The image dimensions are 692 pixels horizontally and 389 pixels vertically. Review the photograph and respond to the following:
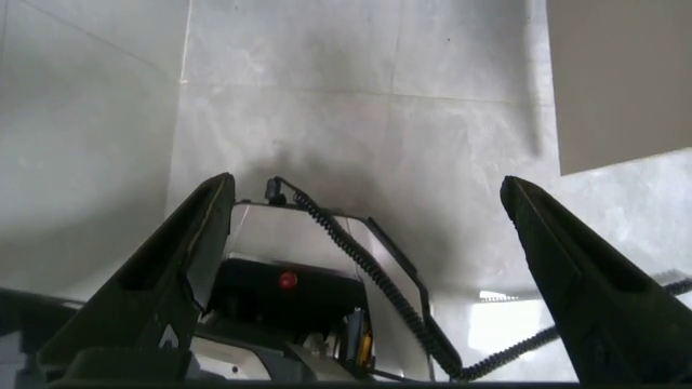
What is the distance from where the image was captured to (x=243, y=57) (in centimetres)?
88.9

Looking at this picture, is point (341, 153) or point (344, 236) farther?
point (341, 153)

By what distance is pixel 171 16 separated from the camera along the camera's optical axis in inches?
33.26

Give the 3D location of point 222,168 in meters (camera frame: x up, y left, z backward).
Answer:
(0.065, 0.311, -0.885)

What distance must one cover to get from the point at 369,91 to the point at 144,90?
0.515 meters

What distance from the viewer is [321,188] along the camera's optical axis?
83.4 centimetres

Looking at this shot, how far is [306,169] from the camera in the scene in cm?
84.6

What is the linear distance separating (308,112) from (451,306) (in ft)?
1.788

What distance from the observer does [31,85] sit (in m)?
0.597

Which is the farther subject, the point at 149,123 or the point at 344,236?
the point at 149,123

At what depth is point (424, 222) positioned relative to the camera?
78.0 cm

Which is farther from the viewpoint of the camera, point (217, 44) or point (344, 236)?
point (217, 44)

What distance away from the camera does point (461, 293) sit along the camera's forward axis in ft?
2.500

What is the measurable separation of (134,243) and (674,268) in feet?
3.764

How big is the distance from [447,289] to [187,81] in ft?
2.677

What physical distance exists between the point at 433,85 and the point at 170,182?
70.2cm

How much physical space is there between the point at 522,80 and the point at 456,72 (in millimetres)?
135

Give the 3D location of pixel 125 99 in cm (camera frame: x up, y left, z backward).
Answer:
(20.5, 48.2, -76.8)

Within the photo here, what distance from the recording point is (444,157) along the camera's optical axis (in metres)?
0.769

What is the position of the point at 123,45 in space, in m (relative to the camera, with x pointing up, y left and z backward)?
(0.313, 0.471, -0.743)

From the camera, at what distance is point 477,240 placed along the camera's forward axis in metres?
0.755
